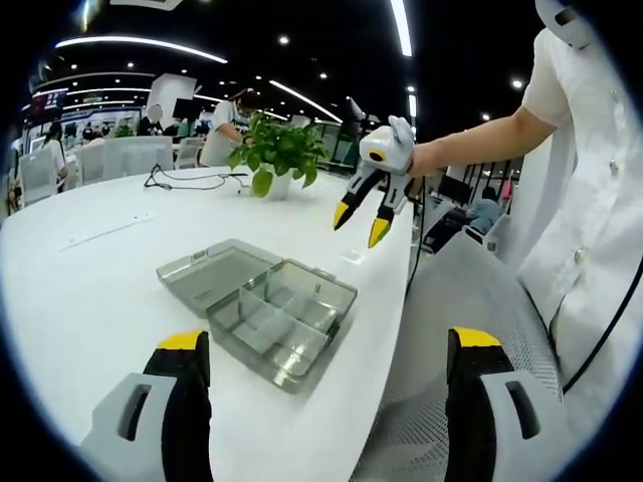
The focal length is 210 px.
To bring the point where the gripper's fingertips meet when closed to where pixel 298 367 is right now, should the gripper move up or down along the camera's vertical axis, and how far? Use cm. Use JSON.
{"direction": "down", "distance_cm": 7.7}

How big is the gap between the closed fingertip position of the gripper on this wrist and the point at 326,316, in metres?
0.170

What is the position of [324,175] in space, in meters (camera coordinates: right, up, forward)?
(-0.018, 0.586, 1.852)

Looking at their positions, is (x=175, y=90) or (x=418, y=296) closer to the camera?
(x=418, y=296)

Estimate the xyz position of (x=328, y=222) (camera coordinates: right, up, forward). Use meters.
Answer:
(0.006, 0.055, 0.657)

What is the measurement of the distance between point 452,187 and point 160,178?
11.302 feet

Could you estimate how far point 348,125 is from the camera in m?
2.133

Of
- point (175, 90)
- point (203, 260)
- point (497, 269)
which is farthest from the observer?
point (175, 90)

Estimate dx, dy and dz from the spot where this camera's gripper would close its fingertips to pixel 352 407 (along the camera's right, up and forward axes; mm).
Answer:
(23, -108, 46)

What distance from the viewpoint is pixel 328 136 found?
483.7cm

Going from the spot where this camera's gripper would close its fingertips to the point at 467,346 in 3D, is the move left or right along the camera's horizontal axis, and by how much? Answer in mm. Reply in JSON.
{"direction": "right", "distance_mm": 64}

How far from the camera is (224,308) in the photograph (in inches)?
8.08

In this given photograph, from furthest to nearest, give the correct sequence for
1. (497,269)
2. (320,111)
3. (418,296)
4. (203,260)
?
(320,111) > (418,296) > (203,260) > (497,269)

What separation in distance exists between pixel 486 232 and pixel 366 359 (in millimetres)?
2194

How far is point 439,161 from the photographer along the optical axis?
1.046ft

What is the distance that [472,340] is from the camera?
7.8cm

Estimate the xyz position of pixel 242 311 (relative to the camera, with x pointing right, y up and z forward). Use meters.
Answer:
(-0.102, -0.088, 0.234)

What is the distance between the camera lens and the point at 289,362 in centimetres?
19.9

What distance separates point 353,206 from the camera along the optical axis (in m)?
0.348

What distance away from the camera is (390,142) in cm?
26.6

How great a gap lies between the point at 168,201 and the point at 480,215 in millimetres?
2549

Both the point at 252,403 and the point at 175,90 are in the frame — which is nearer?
the point at 252,403

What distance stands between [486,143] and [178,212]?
0.701 meters

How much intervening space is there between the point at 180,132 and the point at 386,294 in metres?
4.042

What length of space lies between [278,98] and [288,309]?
5939 millimetres

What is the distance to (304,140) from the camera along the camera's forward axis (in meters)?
0.647
